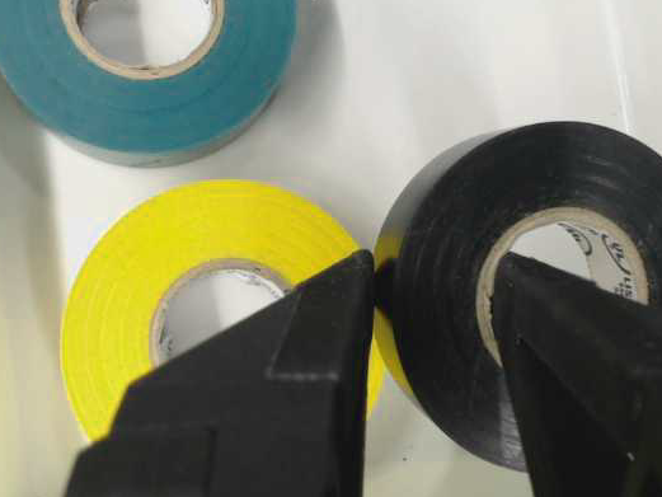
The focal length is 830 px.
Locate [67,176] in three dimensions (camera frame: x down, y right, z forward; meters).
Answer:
(-0.018, -0.065, 0.206)

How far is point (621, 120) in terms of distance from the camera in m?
0.243

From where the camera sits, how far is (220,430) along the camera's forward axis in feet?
0.250

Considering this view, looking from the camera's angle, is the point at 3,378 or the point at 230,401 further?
the point at 3,378

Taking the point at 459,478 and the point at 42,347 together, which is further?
the point at 459,478

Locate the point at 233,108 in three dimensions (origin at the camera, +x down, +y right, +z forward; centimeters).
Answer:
(-3.3, -2.3, 19.7)

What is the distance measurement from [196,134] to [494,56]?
9.3 cm

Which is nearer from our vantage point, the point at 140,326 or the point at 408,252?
the point at 408,252

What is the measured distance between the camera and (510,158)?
15.4cm

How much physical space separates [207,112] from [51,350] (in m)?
0.069

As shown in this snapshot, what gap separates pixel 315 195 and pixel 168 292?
0.166 feet

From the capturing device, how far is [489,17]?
9.30 inches

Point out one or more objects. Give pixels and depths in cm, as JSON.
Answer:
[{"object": "black tape roll", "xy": [581, 170], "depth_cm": 15.5}]

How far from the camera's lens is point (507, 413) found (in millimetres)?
154

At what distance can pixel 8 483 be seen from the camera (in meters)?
0.191

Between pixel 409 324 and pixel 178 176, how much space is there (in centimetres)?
8.6

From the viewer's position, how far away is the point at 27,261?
201mm

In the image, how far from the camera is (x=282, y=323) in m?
0.104
